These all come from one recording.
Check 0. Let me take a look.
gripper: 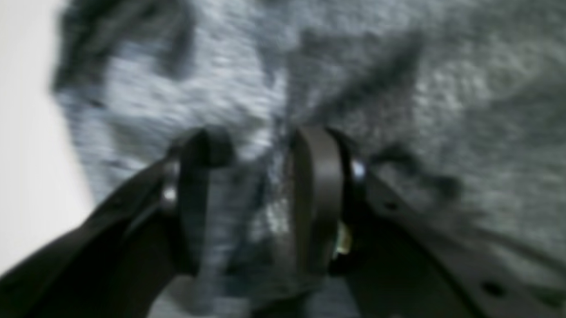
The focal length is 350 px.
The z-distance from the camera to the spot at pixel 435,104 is 12.5 cm.
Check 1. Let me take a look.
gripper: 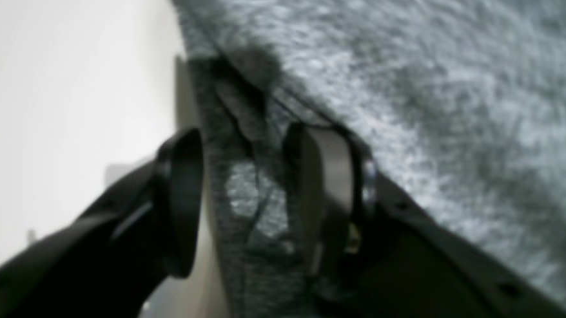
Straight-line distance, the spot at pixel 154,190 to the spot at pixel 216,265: 5.4 cm.
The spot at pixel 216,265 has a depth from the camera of 13.2 cm.
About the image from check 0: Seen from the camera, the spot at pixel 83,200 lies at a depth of 19.6 cm.
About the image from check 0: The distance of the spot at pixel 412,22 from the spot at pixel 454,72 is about 2.3 cm.
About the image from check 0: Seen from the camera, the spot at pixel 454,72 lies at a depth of 12.4 cm.
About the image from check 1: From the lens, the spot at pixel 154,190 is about 8.9 cm away.
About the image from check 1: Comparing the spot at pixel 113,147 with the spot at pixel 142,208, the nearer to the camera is the spot at pixel 142,208.
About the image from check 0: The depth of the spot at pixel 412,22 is 12.7 cm.
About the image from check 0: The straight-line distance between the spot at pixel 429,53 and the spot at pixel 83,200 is 19.0 cm.
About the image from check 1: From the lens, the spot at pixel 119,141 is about 13.6 cm away.
